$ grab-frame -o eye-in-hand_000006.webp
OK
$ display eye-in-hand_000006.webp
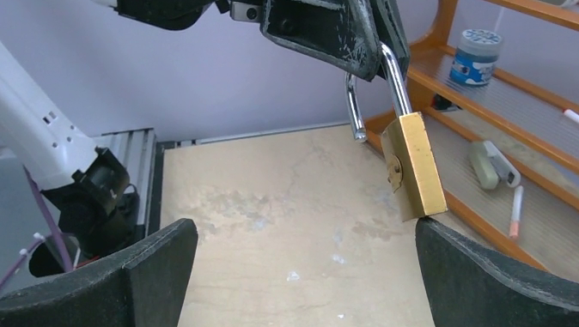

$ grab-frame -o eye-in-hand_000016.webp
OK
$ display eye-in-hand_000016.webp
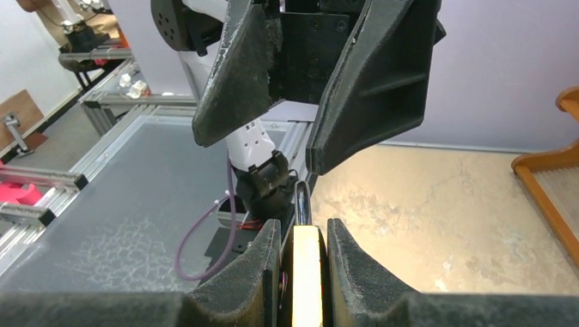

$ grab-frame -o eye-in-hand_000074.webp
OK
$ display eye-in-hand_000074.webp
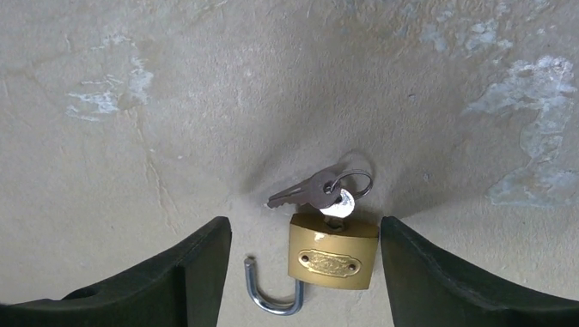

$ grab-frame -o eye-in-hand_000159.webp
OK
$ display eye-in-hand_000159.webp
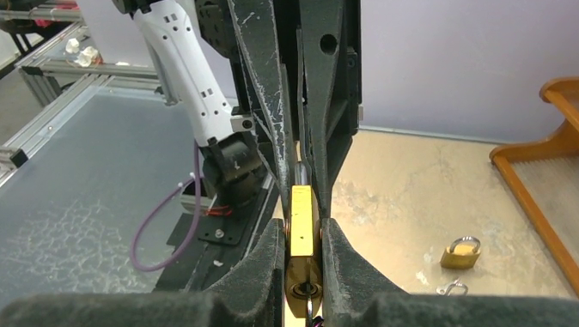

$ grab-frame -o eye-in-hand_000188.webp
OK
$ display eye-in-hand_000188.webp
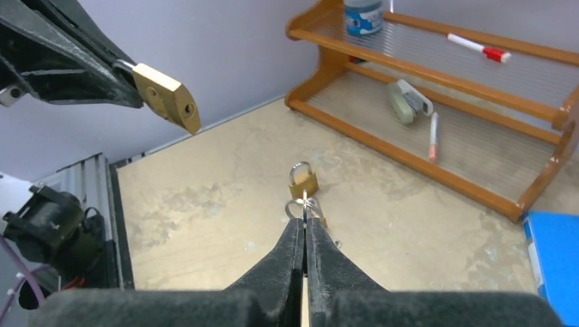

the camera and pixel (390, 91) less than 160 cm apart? Yes.
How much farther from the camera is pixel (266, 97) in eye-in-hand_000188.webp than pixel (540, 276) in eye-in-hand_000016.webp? 38 cm.
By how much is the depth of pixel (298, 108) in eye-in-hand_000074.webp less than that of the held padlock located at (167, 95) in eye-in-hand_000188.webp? 7 cm.
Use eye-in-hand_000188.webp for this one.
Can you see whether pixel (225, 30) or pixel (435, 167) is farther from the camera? Pixel (225, 30).
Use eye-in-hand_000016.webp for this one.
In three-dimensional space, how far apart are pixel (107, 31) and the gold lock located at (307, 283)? Roughly 181 cm.
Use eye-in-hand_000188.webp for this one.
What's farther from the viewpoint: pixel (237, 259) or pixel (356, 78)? Pixel (356, 78).
